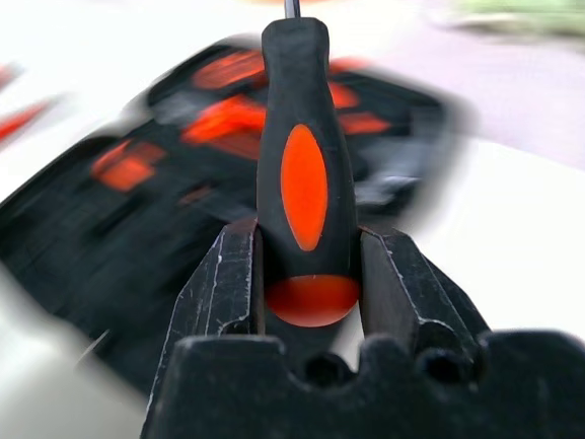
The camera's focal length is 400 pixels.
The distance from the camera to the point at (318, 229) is 9 cm.
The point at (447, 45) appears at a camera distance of 37 cm.
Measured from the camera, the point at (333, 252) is 9 cm away.
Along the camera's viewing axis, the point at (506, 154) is 28 cm out.
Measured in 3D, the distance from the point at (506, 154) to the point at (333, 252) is 24 cm.
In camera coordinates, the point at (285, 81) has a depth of 11 cm.
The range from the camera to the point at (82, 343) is 22 cm.
